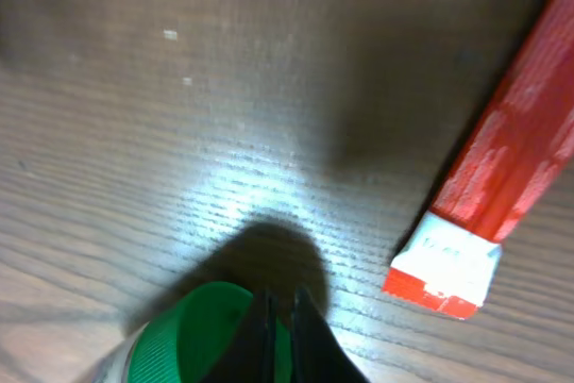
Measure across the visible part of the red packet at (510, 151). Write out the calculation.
True size ≈ 2.7 cm
Edges: (475, 130), (552, 177)
Apparent size = sqrt((552 - 475)^2 + (177 - 130)^2) = 90 px
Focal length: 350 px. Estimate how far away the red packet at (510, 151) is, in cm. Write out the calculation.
Depth = focal length * true size / apparent size = 350 * 2.7 / 90 = 10.5 cm
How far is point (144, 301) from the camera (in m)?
0.162
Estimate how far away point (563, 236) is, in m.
0.120
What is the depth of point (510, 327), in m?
0.131
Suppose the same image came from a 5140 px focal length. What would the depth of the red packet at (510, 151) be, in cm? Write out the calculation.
Depth = focal length * true size / apparent size = 5140 * 2.7 / 90 = 154.2 cm
